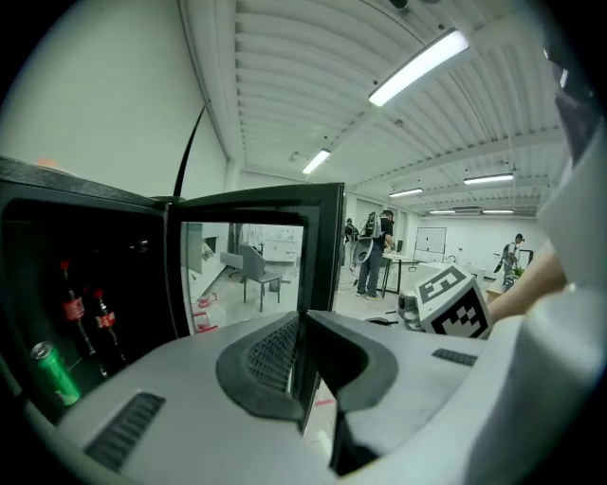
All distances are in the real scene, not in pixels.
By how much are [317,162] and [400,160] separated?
2052mm

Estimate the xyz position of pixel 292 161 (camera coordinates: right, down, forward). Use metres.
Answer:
(-0.238, -1.837, 2.997)

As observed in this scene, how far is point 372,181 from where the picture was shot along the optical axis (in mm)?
4156

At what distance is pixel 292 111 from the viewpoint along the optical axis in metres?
1.818

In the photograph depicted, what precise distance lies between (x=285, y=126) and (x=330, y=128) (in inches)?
32.20

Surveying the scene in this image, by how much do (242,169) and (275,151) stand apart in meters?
1.262

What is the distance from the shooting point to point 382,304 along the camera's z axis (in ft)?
6.592

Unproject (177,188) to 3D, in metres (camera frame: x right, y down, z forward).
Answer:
(-1.391, -0.603, 1.235)

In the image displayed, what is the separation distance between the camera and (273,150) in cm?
308.2

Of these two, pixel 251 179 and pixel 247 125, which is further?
pixel 251 179

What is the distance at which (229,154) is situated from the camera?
2.681 m

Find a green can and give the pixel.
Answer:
(55, 371)

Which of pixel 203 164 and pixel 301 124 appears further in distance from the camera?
pixel 301 124

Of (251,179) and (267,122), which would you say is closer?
(267,122)

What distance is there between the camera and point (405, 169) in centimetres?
301.9

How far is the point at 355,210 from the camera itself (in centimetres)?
489.9

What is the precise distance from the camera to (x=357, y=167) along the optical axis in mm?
3548

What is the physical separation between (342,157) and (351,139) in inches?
41.39
